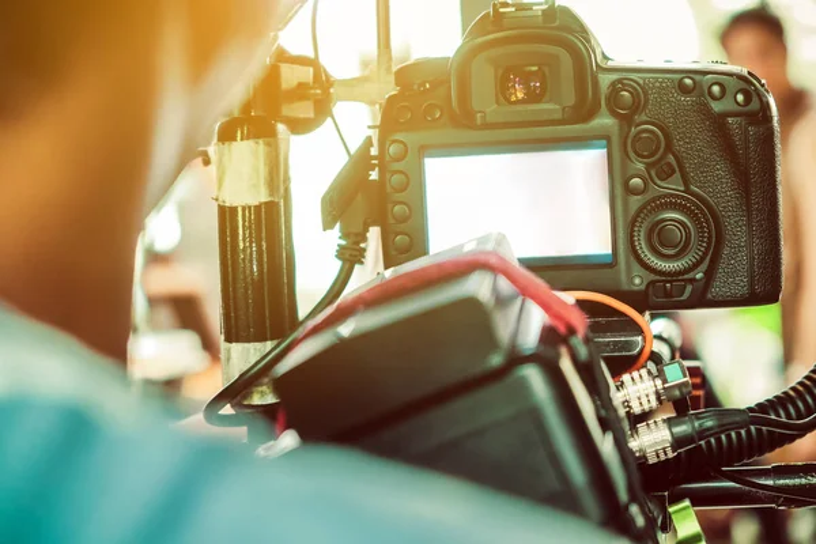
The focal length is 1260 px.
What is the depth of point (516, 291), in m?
0.331
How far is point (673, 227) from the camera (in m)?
0.569
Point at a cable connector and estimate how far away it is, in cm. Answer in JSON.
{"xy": [684, 433], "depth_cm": 42.7}
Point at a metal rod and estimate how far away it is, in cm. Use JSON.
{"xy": [255, 244], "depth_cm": 50.3}
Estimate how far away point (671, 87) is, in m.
0.575
